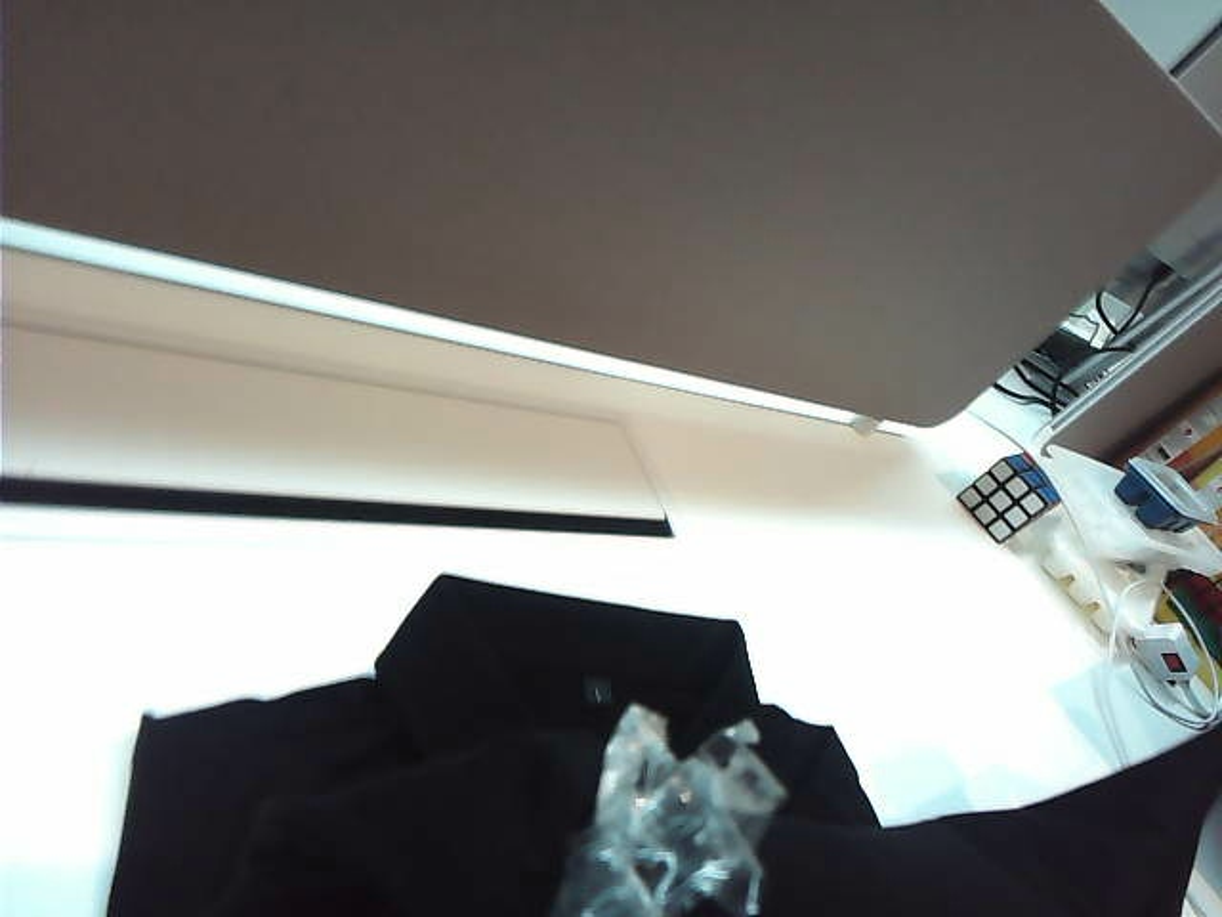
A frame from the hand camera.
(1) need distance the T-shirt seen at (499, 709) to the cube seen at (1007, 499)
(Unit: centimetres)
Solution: Around 61.3 centimeters, point to point.
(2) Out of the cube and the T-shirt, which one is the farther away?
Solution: The cube.
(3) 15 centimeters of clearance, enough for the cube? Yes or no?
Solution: yes
